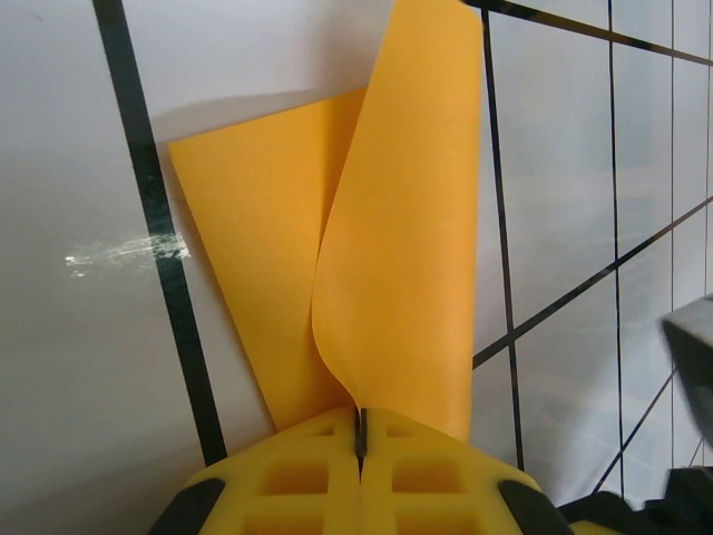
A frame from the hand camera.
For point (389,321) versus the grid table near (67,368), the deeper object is point (389,321).
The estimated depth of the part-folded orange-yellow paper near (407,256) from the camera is 9.1 centimetres.
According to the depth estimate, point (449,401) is 10.2 centimetres from the camera.
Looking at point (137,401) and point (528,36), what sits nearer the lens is point (137,401).
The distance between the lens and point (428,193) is 9.0 centimetres.
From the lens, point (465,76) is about 8.9 centimetres away.
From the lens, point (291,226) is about 8.1 centimetres away.
